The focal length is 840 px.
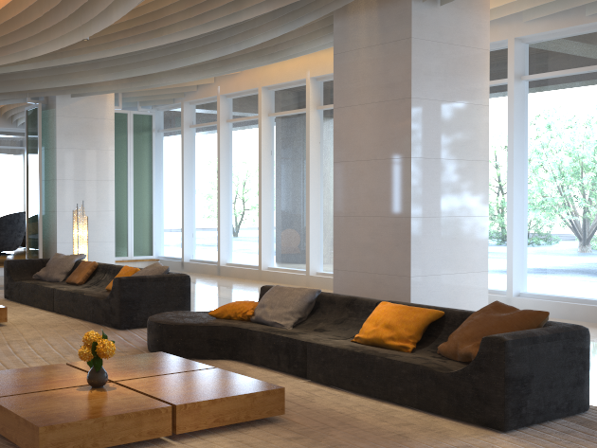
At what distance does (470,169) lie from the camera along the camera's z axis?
30.9 ft

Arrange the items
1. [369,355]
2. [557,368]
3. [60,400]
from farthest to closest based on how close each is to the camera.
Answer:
[369,355] > [557,368] > [60,400]

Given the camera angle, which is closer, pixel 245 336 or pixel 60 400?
pixel 60 400

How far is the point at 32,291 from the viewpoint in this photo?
36.3 ft

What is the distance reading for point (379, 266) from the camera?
9227 mm

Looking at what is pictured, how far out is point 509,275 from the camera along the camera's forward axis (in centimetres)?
1087

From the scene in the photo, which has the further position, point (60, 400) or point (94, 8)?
point (94, 8)

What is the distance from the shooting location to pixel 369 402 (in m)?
5.84

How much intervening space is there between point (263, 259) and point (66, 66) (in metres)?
4.85

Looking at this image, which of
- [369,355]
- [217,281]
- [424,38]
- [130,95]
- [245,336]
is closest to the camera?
[369,355]

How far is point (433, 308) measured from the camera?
6.51 meters

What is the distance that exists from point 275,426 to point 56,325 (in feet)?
16.4

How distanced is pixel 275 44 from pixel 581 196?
4737 millimetres

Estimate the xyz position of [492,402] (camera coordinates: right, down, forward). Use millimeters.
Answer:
(1162, 1071, 5097)

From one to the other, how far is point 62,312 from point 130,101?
8.50 m

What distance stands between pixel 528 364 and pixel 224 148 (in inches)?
460

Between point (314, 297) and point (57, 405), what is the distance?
10.1ft

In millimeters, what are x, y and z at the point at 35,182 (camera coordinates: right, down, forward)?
(-5292, -838, 16725)

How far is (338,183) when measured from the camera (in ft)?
31.9

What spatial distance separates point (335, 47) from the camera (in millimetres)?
9741

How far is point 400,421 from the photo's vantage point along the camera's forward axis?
5335 mm

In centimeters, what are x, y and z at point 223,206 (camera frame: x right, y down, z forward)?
(-147, -35, 1626)

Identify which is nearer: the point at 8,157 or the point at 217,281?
the point at 217,281
